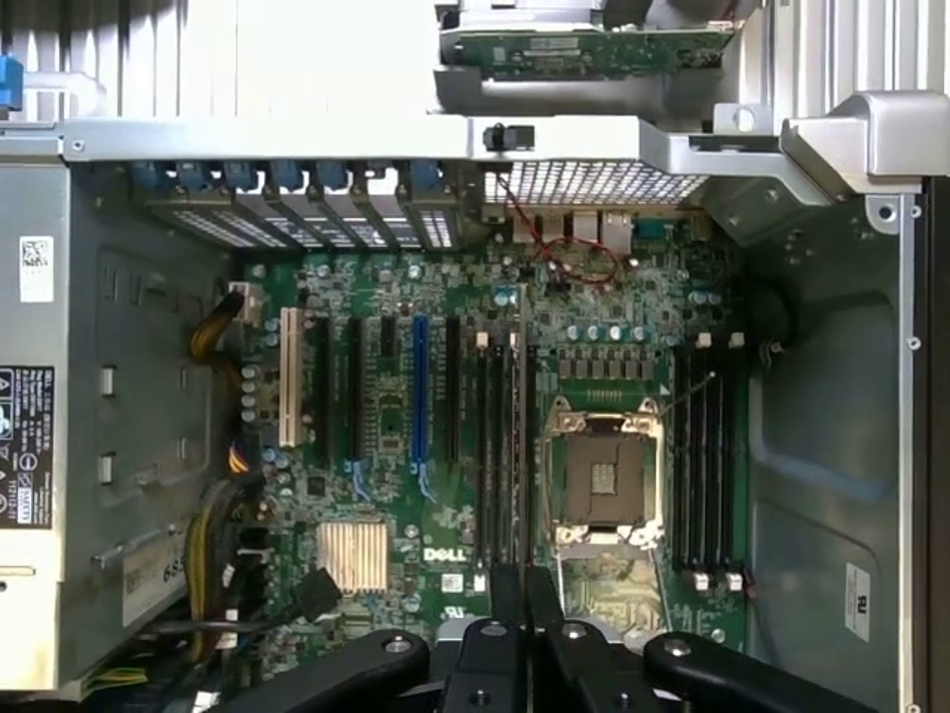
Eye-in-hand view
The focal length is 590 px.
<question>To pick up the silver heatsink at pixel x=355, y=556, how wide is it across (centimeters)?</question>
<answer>about 4.3 cm</answer>
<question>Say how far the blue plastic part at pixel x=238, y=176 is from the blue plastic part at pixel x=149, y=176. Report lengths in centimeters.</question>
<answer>about 3.9 cm</answer>
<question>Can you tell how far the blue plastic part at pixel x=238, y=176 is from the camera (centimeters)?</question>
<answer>about 25.5 cm</answer>
